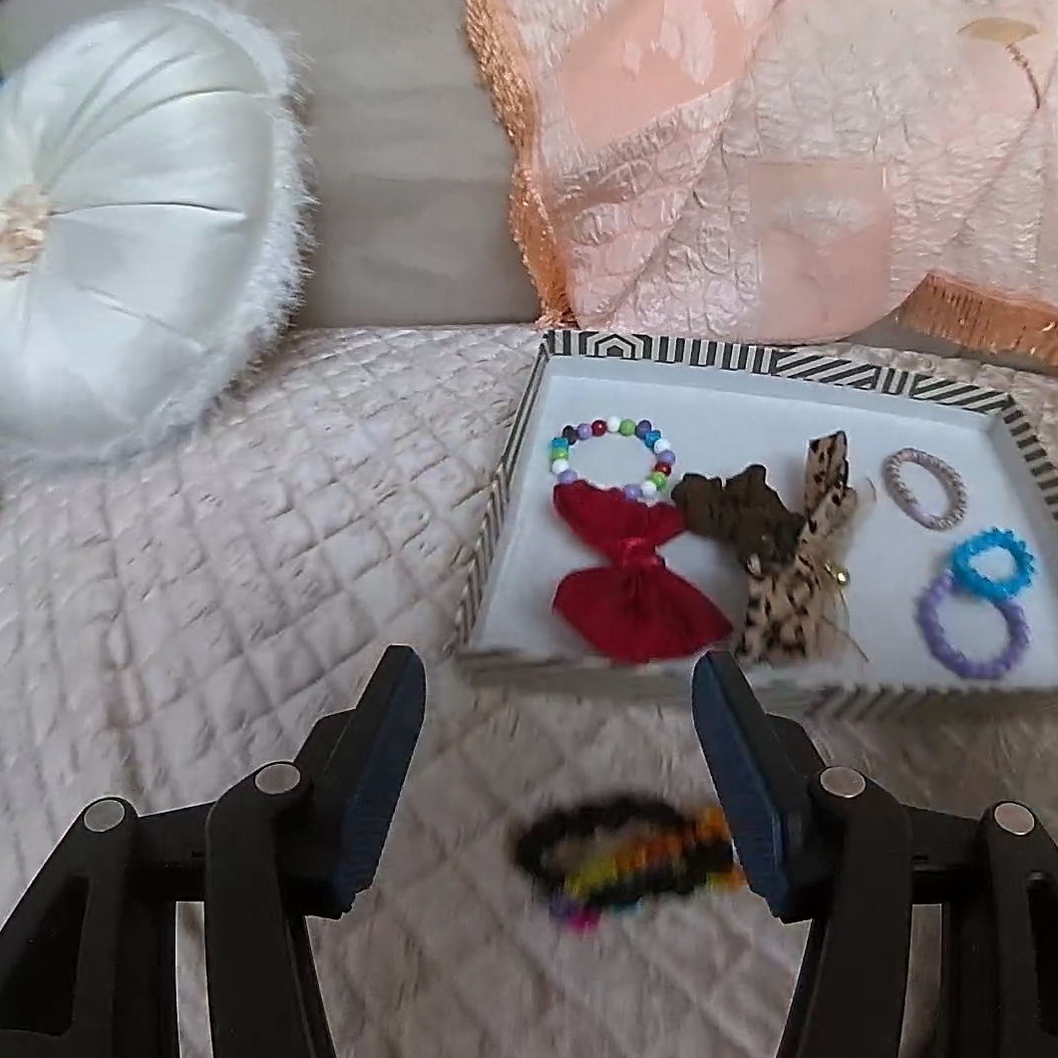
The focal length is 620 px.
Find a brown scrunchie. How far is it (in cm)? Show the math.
Location: (729, 510)
Edge pixels: (687, 473), (797, 545)
Size in pixels = √((797 − 687)² + (545 − 473)²) = 131 px
Real size ≈ 6.6 cm
Distance from the camera = focal length × real size / size in pixels = 620 × 6.6 / 131 = 31.2 cm
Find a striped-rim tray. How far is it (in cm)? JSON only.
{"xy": [1053, 505], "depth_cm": 28.6}
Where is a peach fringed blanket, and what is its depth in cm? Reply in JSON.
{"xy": [864, 116], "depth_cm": 32.3}
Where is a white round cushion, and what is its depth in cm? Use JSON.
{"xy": [116, 235], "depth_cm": 29.2}
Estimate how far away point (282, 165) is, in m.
0.338
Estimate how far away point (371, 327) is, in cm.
51.3
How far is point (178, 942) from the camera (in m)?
0.167
